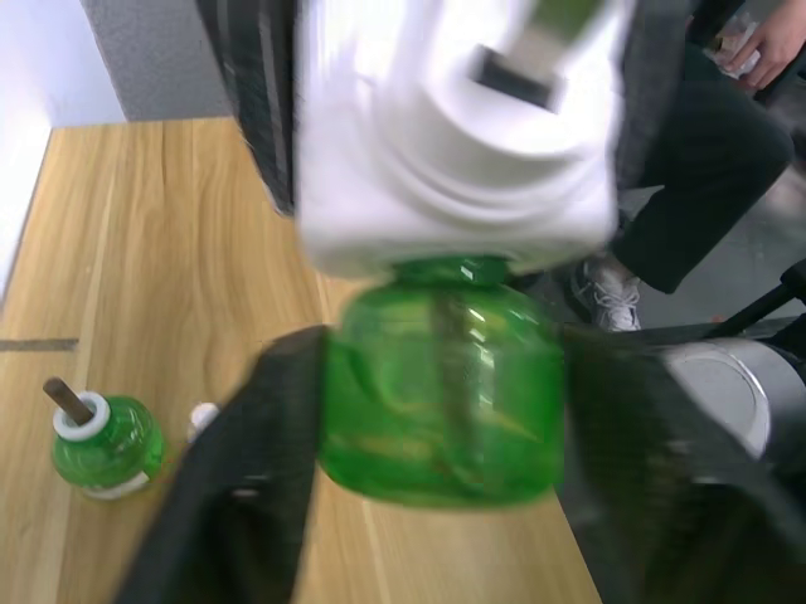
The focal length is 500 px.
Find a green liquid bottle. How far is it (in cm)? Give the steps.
Position in the image: (446, 374)
Edge pixels: (440, 506), (444, 258)
Size in pixels = √((444 − 440)² + (506 − 258)²) = 248 px
True size ≈ 3.9 cm
Depth = focal length × true size ÷ size in pixels = 500 × 3.9 ÷ 248 = 7.9 cm
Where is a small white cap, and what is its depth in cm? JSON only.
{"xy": [73, 433], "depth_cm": 21.7}
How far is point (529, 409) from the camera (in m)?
0.080
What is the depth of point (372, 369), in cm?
8.1
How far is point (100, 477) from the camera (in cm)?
23.1
